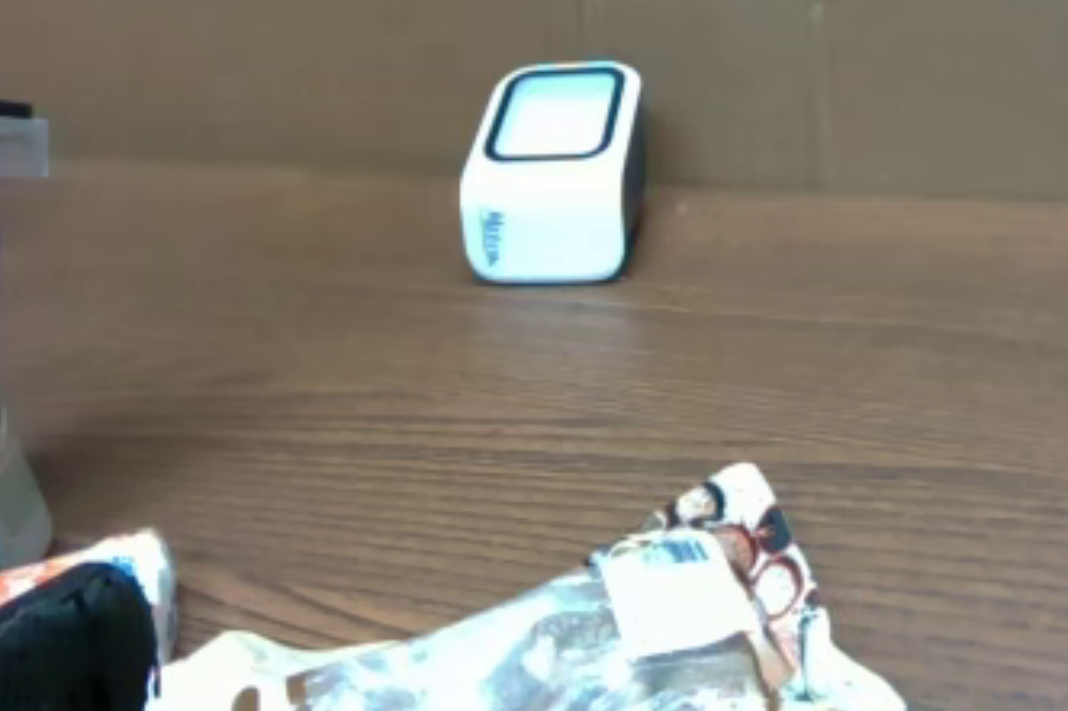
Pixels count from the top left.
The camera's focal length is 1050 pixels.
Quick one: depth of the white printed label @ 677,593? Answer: 0.309 metres.
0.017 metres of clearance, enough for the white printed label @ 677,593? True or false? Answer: False.
